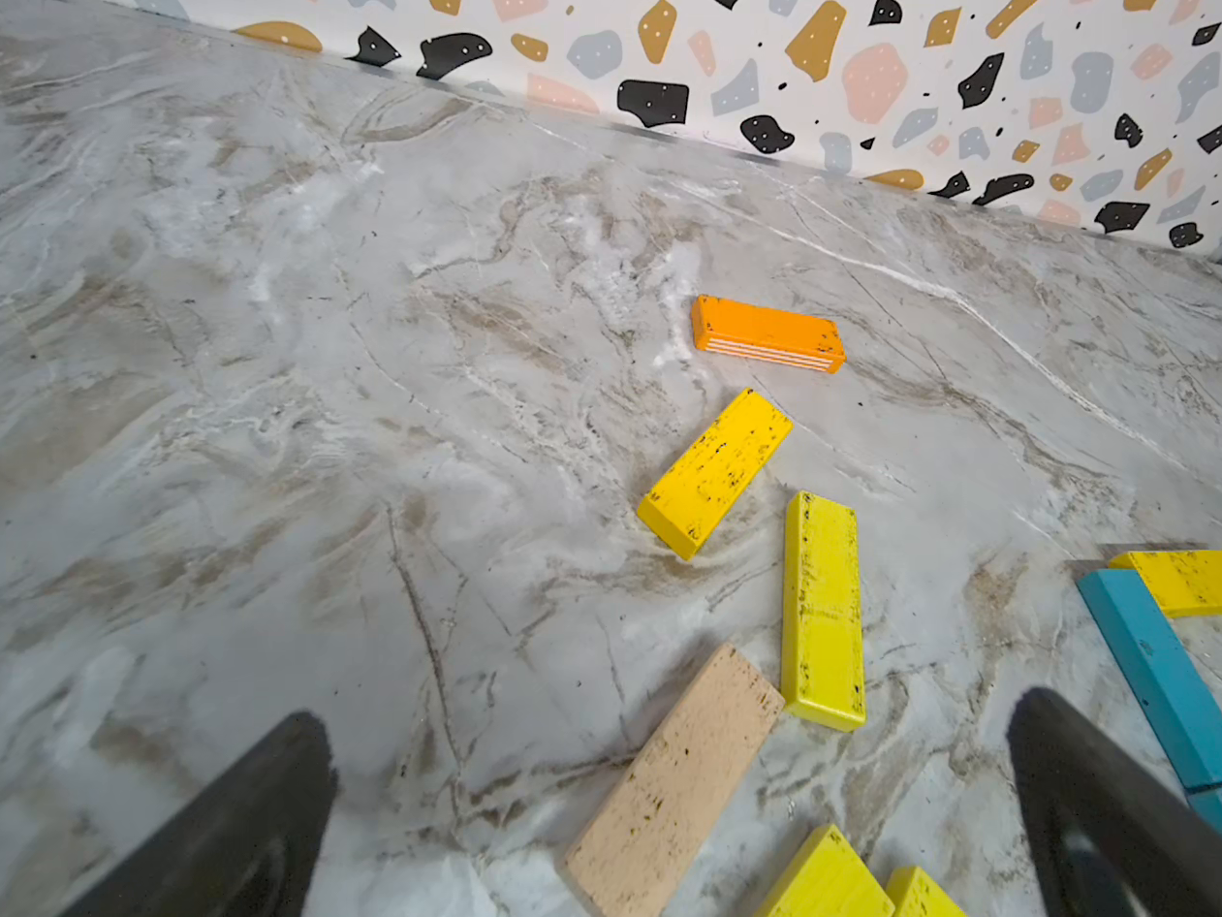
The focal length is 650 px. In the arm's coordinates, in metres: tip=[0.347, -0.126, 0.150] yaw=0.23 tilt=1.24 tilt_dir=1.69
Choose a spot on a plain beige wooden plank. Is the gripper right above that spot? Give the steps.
Plain beige wooden plank: at (634, 849)
Going straight down, the gripper lands at: (501, 885)
Gap right in the picture ≈ 0.037 m
Gap up in the picture ≈ 0.008 m
Picture right, in the arm's axes = (cos(yaw), sin(yaw)) = (cos(0.23), sin(0.23)) = (0.974, 0.228)
Picture up, in the arm's axes = (-sin(yaw), cos(yaw)) = (-0.228, 0.974)
Move = gap right · picture right + gap up · picture up = 0.037 · (0.974, 0.228) + 0.008 · (-0.228, 0.974) = (0.034, 0.016) m
New position = tip + move = (0.347, -0.126) + (0.034, 0.016) = (0.381, -0.110) m
Distance to move = √(0.034² + 0.016²) = 0.038 m
Lined up (within 0.02 m)? 0.038 ≥ 0.02, so no
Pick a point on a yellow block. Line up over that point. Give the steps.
Yellow block: at (699, 490)
Going straight down, the gripper lands at: (501, 885)
Gap right in the picture ≈ 0.063 m
Gap up in the picture ≈ 0.129 m
Picture right, in the arm's axes = (cos(yaw), sin(yaw)) = (cos(0.23), sin(0.23)) = (0.974, 0.228)
Picture up, in the arm's axes = (-sin(yaw), cos(yaw)) = (-0.228, 0.974)
Move = gap right · picture right + gap up · picture up = 0.063 · (0.974, 0.228) + 0.129 · (-0.228, 0.974) = (0.032, 0.140) m
New position = tip + move = (0.347, -0.126) + (0.032, 0.140) = (0.379, 0.014) m
Distance to move = √(0.032² + 0.140²) = 0.144 m
Lined up before moving (within 0.02 m)? 0.144 ≥ 0.02, so no
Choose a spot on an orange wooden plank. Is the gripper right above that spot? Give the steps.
Orange wooden plank: at (737, 329)
Going straight down, the gripper lands at: (501, 885)
Gap right in the picture ≈ 0.090 m
Gap up in the picture ≈ 0.228 m
Picture right, in the arm's axes = (cos(yaw), sin(yaw)) = (cos(0.23), sin(0.23)) = (0.974, 0.228)
Picture up, in the arm's axes = (-sin(yaw), cos(yaw)) = (-0.228, 0.974)
Move = gap right · picture right + gap up · picture up = 0.090 · (0.974, 0.228) + 0.228 · (-0.228, 0.974) = (0.036, 0.243) m
New position = tip + move = (0.347, -0.126) + (0.036, 0.243) = (0.383, 0.117) m
Distance to move = √(0.036² + 0.243²) = 0.246 m
Lined up (within 0.02 m)? 0.246 ≥ 0.02, so no
